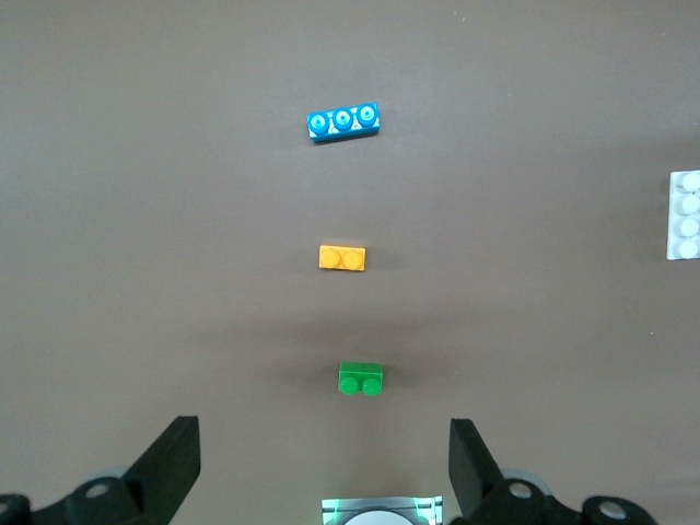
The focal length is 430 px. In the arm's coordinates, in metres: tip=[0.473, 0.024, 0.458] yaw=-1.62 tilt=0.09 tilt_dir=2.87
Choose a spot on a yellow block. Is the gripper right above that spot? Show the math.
Yellow block: at (334, 257)
Where the gripper would land: (352, 257)
Gap right in the picture ≈ -0.024 m
Gap up in the picture ≈ 0.001 m
Picture right, in the arm's axes = (cos(yaw), sin(yaw)) = (cos(-1.62), sin(-1.62)) = (-0.049, -0.999)
Picture up, in the arm's axes = (-sin(yaw), cos(yaw)) = (0.999, -0.049)
Move = gap right * picture right + gap up * picture up = -0.024 * (-0.049, -0.999) + 0.001 * (0.999, -0.049) = (0.002, 0.024) m
Target = tip + move = (0.473, 0.024) + (0.002, 0.024) = (0.475, 0.048) m
Distance to move = sqrt(0.002^2 + 0.024^2) = 0.024 m
Lined up (within 0.02 m)? 0.024 >= 0.02, so no
